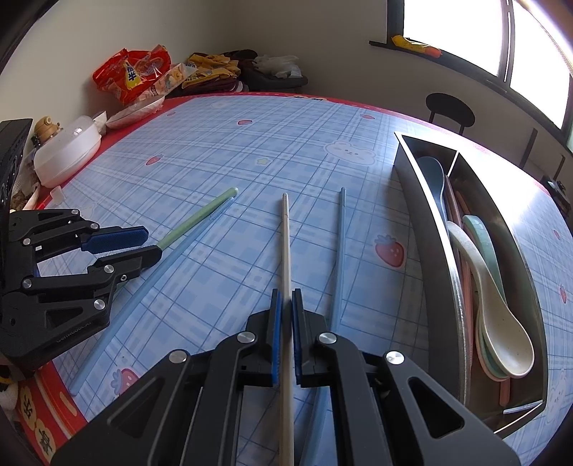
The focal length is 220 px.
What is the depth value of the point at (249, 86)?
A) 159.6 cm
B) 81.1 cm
B) 81.1 cm

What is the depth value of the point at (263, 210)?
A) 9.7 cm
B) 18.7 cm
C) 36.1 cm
B) 18.7 cm

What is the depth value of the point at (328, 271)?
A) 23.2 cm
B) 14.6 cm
B) 14.6 cm

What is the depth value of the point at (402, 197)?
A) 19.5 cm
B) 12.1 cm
A) 19.5 cm

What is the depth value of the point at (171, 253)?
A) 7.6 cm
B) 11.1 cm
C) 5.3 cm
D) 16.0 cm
D) 16.0 cm

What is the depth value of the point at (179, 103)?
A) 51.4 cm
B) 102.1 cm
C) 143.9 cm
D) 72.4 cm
A) 51.4 cm

